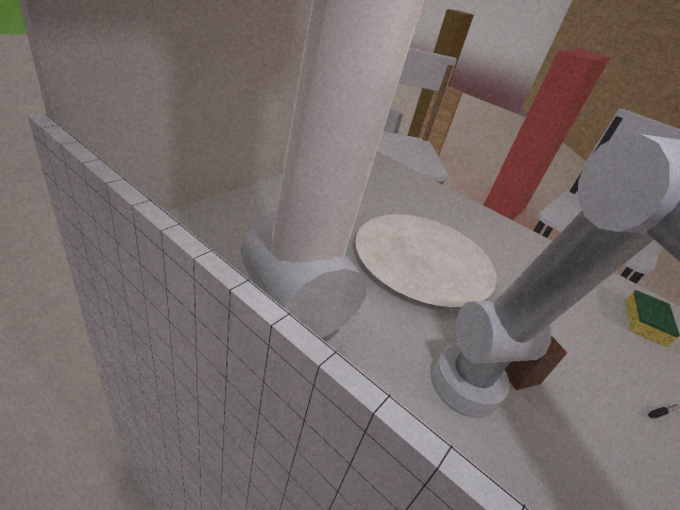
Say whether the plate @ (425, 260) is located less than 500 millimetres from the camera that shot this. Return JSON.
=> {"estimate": false}
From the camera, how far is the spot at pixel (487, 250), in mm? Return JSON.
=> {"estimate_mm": 802}
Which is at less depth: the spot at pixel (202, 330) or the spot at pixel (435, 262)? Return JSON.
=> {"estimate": "spot at pixel (202, 330)"}
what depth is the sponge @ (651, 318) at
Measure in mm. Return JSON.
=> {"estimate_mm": 676}
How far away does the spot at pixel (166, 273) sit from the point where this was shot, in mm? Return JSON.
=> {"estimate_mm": 396}
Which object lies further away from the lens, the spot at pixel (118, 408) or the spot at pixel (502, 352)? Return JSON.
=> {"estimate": "spot at pixel (118, 408)"}
